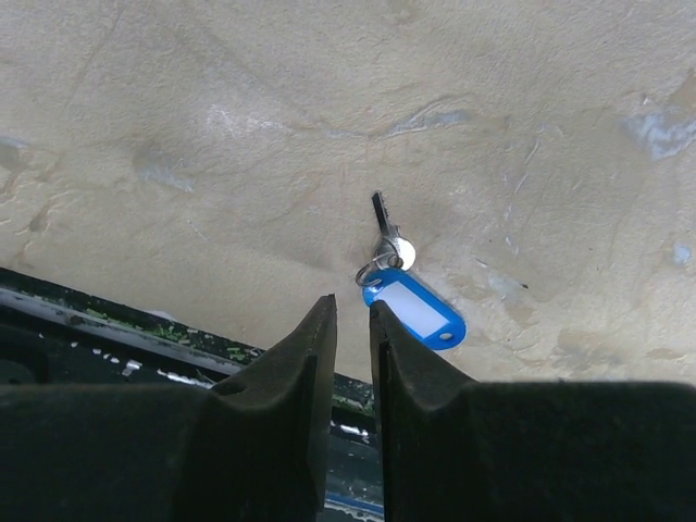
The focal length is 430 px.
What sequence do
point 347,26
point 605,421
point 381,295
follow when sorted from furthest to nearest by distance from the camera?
point 381,295 → point 347,26 → point 605,421

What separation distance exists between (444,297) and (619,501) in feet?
0.458

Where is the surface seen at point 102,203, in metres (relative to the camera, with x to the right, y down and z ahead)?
(-0.094, -0.024, 0.158)

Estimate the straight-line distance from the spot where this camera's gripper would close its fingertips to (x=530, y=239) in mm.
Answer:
68

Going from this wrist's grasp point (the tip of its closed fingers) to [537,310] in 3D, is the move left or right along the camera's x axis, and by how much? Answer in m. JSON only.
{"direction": "right", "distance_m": 0.073}

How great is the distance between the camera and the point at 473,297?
0.167 meters

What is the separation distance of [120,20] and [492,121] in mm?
115

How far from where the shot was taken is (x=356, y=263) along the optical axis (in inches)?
6.41

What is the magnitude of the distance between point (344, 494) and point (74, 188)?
20.7 centimetres

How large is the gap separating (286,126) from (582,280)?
0.120 meters

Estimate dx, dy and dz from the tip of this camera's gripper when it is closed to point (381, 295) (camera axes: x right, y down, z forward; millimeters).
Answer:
(11, -5, 18)

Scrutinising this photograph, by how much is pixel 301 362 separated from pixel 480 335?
107 mm

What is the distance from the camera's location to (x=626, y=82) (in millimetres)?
121

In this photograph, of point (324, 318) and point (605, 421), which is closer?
point (605, 421)

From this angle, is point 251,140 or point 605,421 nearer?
point 605,421

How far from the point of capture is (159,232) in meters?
0.163

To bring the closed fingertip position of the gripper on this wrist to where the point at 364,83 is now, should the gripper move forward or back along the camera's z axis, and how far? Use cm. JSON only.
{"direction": "back", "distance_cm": 2.2}

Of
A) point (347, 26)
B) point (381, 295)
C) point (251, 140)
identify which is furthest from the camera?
point (381, 295)

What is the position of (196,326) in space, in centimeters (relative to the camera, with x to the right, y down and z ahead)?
(-7.1, 2.7, 18.9)

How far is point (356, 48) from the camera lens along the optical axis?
0.122 meters

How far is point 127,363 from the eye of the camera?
0.203 meters

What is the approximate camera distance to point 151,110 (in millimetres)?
137

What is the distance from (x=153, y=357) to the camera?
205 millimetres

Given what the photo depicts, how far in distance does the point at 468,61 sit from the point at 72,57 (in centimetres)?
12.0

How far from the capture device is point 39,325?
19.9 centimetres

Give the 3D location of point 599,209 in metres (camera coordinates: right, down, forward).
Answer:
(0.082, -0.019, 0.142)
